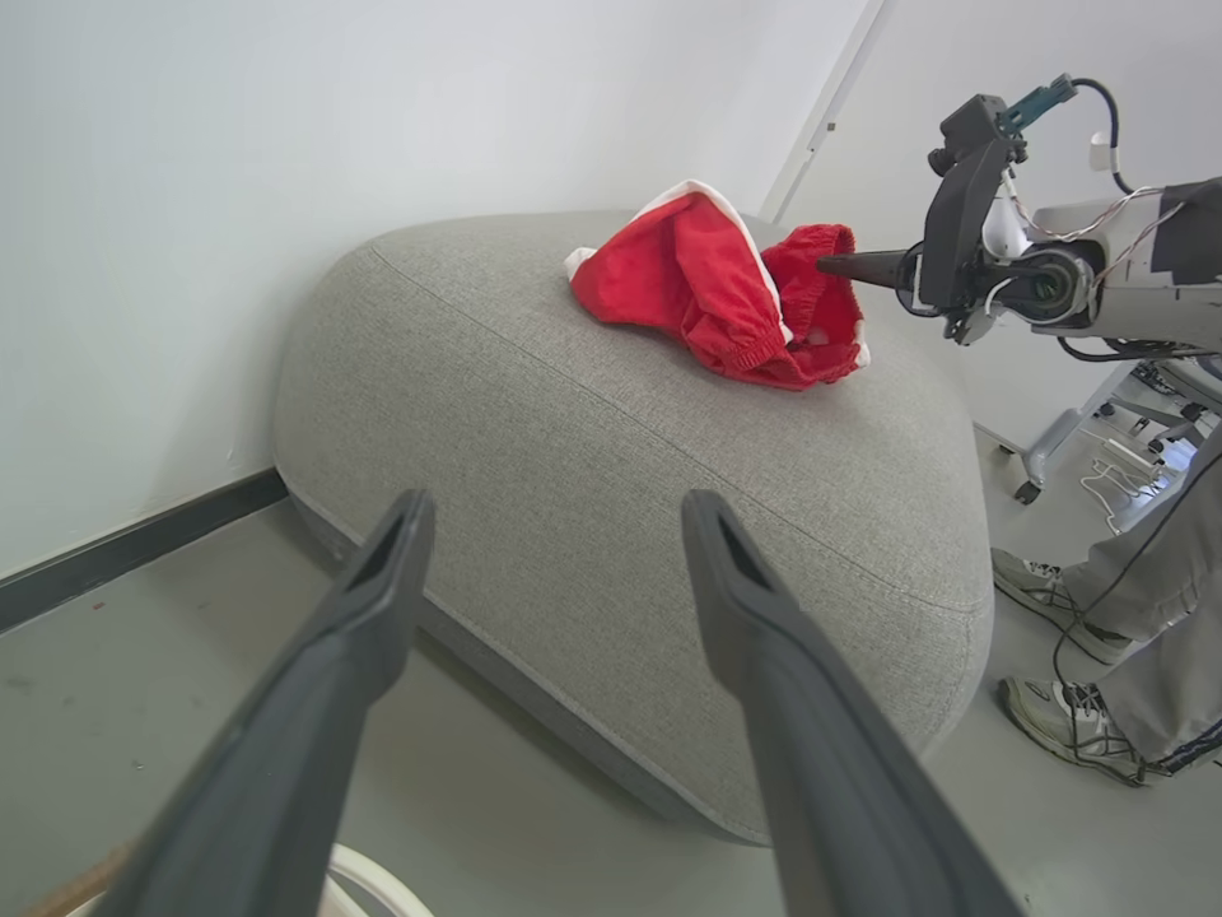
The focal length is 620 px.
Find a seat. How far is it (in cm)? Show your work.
Pixel: (567, 422)
Opposite edges: (365, 243), (960, 717)
Size in the image = sqrt((960 - 365)^2 + (717 - 243)^2) = 761 px
True size ≈ 52.2 cm
Distance = focal length * true size / size in the image = 620 * 52.2 / 761 = 42.5 cm
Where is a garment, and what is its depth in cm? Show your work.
Pixel: (708, 288)
Opposite edges: (700, 363), (743, 223)
Size in the image = sqrt((743 - 700)^2 + (363 - 223)^2) = 146 px
True size ≈ 9.3 cm
Distance = focal length * true size / size in the image = 620 * 9.3 / 146 = 39.5 cm
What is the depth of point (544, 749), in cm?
56.5
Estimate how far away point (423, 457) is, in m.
0.446
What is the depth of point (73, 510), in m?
0.459
